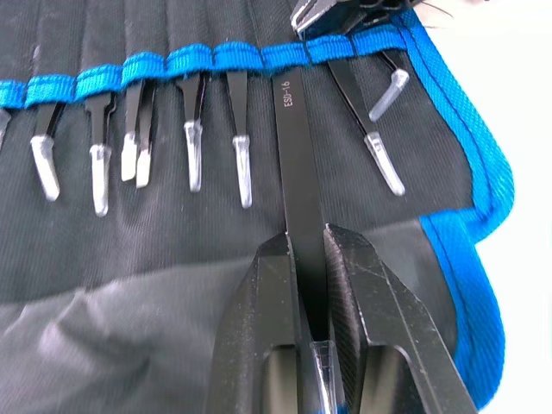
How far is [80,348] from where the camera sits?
92mm

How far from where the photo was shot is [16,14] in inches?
5.44

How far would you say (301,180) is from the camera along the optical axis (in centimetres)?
10.3

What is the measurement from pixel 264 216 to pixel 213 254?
20 mm

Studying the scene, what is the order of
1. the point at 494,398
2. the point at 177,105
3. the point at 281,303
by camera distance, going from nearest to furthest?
the point at 281,303 → the point at 494,398 → the point at 177,105

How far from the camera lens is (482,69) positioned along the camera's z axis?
12.9 cm

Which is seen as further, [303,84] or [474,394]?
[303,84]

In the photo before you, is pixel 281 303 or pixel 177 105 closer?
pixel 281 303

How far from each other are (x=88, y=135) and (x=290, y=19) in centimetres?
8.9

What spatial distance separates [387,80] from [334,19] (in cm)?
3.1

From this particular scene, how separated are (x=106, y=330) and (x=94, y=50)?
10.6 centimetres

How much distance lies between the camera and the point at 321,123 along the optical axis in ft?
0.396

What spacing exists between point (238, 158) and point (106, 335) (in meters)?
0.066

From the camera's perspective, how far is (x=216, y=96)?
0.127 metres

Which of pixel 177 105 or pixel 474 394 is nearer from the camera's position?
pixel 474 394

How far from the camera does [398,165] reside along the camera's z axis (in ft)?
0.377

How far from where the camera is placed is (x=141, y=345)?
0.093 meters

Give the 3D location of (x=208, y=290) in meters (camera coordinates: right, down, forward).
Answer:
(-0.019, 0.024, 0.097)

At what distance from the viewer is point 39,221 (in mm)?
108

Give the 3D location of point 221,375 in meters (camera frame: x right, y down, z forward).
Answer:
(-0.009, 0.029, 0.057)

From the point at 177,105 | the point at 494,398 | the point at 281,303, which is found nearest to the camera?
the point at 281,303

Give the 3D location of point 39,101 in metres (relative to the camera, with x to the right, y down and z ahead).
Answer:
(-0.086, -0.038, 0.121)

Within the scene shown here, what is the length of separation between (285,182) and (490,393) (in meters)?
0.077
